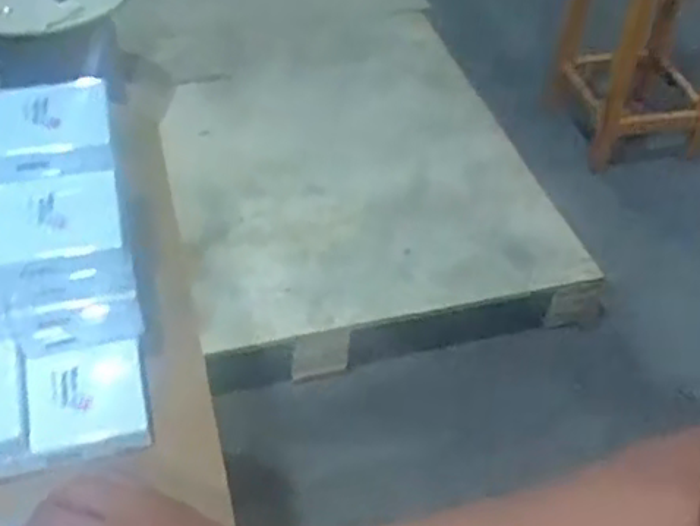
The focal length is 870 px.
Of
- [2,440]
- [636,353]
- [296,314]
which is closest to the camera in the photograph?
[2,440]

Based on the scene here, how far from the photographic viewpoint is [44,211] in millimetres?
615

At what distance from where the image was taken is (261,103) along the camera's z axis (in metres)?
2.02

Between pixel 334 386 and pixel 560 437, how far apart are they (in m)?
0.45

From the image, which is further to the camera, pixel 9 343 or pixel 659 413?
pixel 659 413

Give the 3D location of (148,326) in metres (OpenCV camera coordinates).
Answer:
(-0.151, 0.047, 0.662)

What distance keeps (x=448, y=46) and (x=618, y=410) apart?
0.94m

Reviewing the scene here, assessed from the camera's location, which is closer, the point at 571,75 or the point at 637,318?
the point at 637,318

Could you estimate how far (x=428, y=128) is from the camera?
74.49 inches

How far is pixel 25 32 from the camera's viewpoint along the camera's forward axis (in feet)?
4.94

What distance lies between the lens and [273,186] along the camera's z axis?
1.78 meters

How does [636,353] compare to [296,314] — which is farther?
[636,353]

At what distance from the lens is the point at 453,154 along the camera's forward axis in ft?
6.01

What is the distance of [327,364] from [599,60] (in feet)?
3.46

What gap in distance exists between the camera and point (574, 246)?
5.639 feet

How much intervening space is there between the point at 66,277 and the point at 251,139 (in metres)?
1.30

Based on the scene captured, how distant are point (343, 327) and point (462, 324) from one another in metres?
0.23

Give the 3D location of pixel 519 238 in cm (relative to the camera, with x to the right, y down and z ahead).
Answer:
(33.4, -4.9, 171.7)

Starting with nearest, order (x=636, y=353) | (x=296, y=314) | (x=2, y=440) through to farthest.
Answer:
(x=2, y=440) < (x=296, y=314) < (x=636, y=353)

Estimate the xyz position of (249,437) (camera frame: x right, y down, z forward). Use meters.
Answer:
(-0.178, 0.309, 1.566)

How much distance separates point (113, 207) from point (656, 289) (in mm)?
1406

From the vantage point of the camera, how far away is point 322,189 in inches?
71.10

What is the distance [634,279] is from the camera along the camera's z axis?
1817mm
